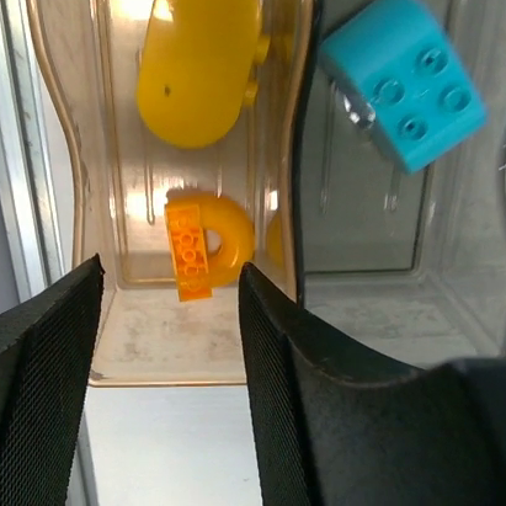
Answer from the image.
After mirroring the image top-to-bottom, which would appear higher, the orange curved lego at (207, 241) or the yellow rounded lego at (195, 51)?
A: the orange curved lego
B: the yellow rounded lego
A

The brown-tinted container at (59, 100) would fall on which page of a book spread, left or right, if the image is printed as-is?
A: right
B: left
B

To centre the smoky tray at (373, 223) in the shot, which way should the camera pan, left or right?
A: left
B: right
B

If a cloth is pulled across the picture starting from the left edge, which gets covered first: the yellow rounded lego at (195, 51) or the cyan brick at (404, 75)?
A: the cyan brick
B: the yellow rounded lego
B

